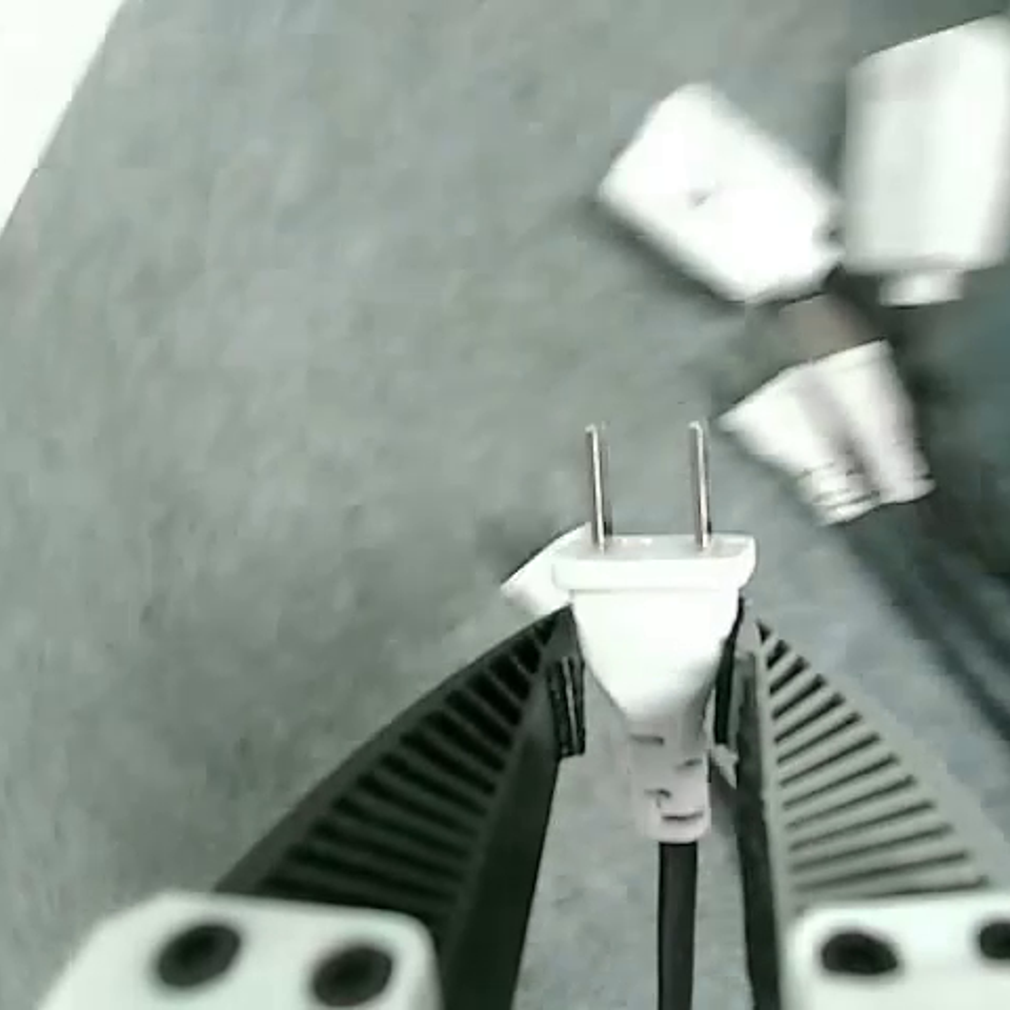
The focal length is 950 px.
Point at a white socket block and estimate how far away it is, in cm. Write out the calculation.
Location: (731, 205)
Opposite edges: (639, 133), (823, 277)
Apparent span = sqrt((823 - 639)^2 + (277 - 133)^2) = 234 px
Actual span: about 5.6 cm
Depth = focal length * actual span / apparent span = 950 * 5.6 / 234 = 22.7 cm
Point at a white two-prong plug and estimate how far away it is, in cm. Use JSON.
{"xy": [651, 598], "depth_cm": 12.9}
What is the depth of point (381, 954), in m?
0.074
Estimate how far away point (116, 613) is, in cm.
30.4
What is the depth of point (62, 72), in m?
0.292
